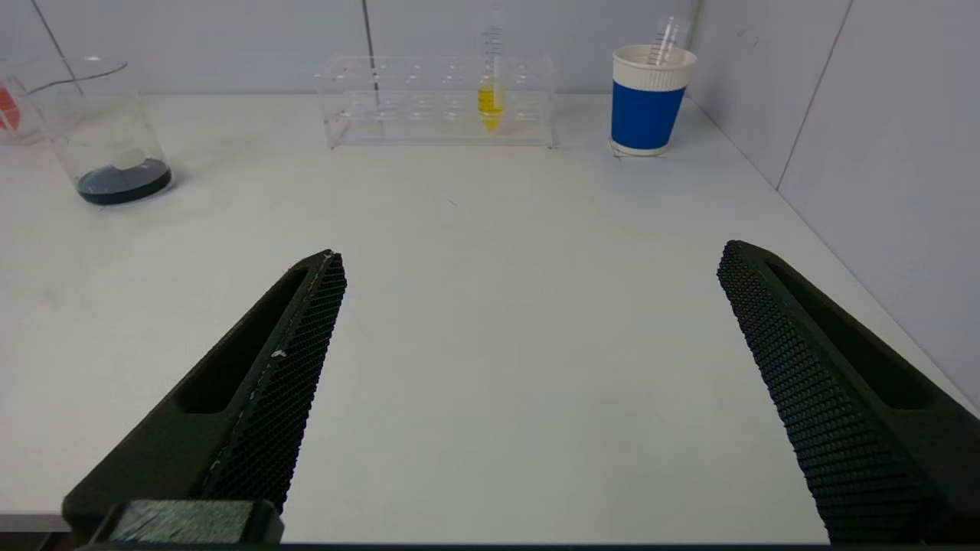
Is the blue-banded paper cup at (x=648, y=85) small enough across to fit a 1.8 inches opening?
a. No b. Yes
a. No

